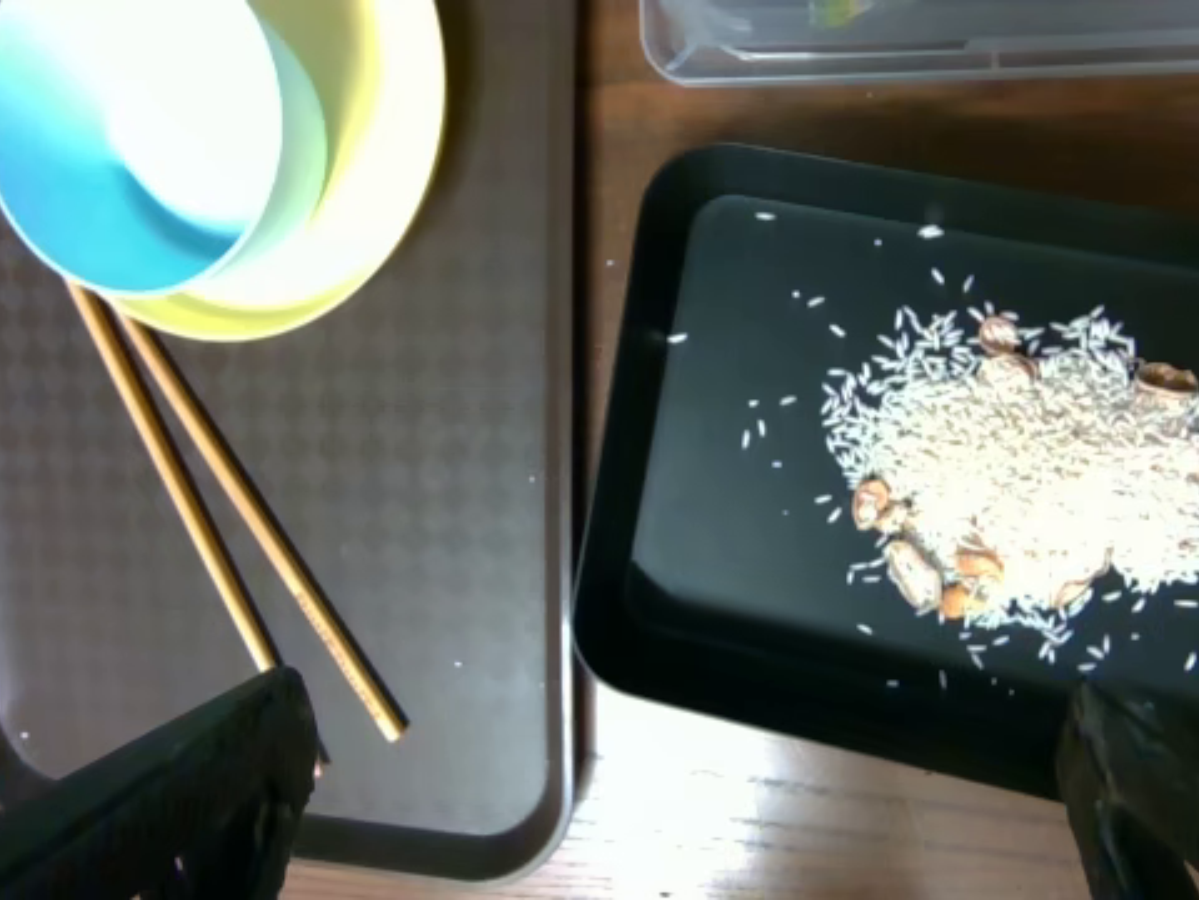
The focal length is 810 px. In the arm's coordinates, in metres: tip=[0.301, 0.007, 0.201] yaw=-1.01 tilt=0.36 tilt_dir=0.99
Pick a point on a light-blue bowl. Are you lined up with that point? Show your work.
Light-blue bowl: at (148, 113)
Where the gripper would land: (768, 484)
Offset right in the picture ≈ -0.247 m
Offset up in the picture ≈ 0.142 m
Picture right, in the arm's axes = (cos(yaw), sin(yaw)) = (cos(-1.01), sin(-1.01)) = (0.532, -0.847)
Picture up, in the arm's axes = (-sin(yaw), cos(yaw)) = (0.847, 0.532)
Move = offset right × picture right + offset up × picture up = -0.247 × (0.532, -0.847) + 0.142 × (0.847, 0.532) = (-0.011, 0.285) m
Goal = tip + move = (0.301, 0.007) + (-0.011, 0.285) = (0.290, 0.292) m
Distance to move = √((-0.011)² + 0.285²) = 0.285 m
Lined up (within 0.02 m)? 0.285 ≥ 0.02, so no
